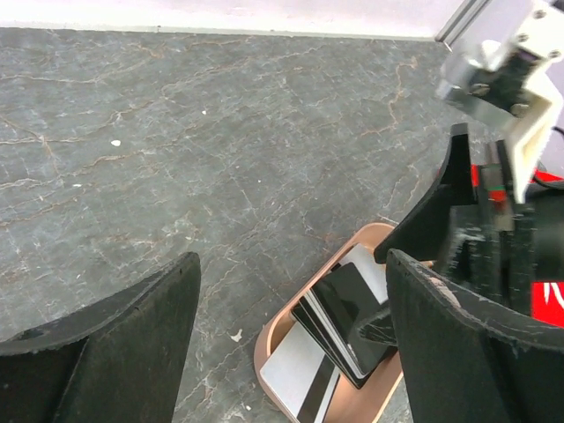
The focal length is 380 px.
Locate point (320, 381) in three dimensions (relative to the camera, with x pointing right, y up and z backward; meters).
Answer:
(0.028, -0.125, -0.278)

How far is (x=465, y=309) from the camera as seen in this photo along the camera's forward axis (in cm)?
8.5

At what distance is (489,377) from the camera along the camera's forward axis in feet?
0.22

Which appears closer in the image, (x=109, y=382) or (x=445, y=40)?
(x=109, y=382)

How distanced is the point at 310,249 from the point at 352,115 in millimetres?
217

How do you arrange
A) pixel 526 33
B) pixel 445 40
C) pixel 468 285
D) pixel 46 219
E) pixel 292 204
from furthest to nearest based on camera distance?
pixel 445 40 > pixel 292 204 > pixel 46 219 > pixel 468 285 > pixel 526 33

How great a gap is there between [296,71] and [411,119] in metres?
0.18

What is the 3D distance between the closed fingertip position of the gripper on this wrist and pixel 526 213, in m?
0.11

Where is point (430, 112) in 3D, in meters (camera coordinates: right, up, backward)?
(0.227, 0.151, -0.572)

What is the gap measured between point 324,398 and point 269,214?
171 millimetres

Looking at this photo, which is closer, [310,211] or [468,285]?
[468,285]

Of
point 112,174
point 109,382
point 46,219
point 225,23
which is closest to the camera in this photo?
point 109,382

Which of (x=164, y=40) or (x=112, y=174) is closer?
(x=112, y=174)

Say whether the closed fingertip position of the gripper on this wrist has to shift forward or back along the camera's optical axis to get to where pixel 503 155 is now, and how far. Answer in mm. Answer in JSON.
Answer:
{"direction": "forward", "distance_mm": 30}

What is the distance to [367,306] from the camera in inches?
13.39

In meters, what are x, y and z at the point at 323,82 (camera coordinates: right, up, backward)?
(0.057, 0.174, -0.511)

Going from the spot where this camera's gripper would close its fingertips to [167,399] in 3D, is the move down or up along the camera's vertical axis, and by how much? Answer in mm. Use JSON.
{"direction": "down", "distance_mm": 35}

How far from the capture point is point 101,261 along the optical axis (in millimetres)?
295

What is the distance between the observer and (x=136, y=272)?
0.980 ft

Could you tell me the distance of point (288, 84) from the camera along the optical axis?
18.97 inches

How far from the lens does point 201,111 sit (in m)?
0.41

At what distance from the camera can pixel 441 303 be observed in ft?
0.30

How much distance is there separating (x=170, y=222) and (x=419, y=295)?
26.3 centimetres

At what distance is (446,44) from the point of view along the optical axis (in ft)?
2.38

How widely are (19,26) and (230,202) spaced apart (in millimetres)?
269

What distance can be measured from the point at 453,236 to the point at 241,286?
197 mm

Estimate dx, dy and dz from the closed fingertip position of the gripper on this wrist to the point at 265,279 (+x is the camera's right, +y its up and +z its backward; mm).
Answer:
(-18, -41, -186)
